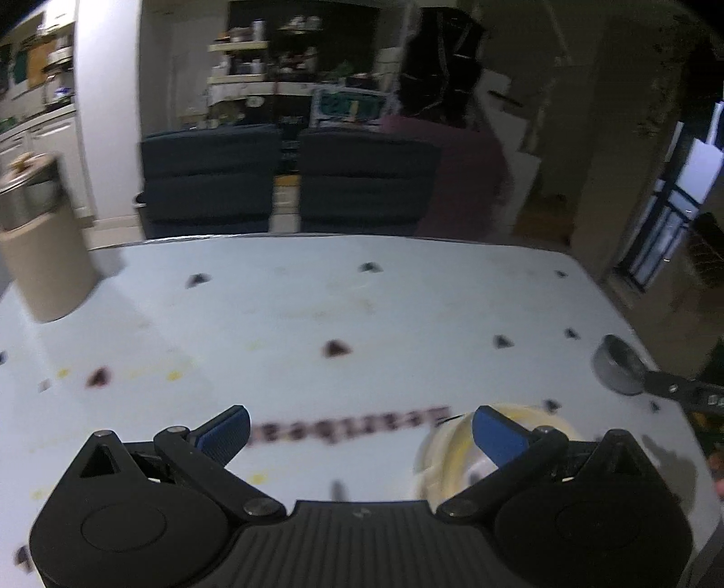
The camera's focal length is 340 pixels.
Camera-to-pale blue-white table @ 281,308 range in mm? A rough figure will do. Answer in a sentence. Along the camera's viewing axis, the pale blue-white table @ 281,308 is 420mm out.
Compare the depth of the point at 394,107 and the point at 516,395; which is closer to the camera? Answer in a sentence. Out of the point at 394,107 and the point at 516,395, closest to the camera is the point at 516,395.
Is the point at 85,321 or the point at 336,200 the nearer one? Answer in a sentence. Looking at the point at 85,321 and the point at 336,200, the camera sits closer to the point at 85,321.
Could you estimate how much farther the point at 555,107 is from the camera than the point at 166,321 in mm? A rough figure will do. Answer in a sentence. From the camera, the point at 555,107 is more distant than the point at 166,321 by 1481mm.
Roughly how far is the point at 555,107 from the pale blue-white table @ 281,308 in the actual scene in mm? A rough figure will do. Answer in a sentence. The point at 555,107 and the pale blue-white table @ 281,308 are 2721mm apart.
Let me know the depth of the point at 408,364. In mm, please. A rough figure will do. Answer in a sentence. The camera's distance to the point at 408,364 comes out to 390mm.
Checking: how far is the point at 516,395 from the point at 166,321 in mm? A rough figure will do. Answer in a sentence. The distance separating the point at 516,395 and the point at 166,321 is roughly 442mm.
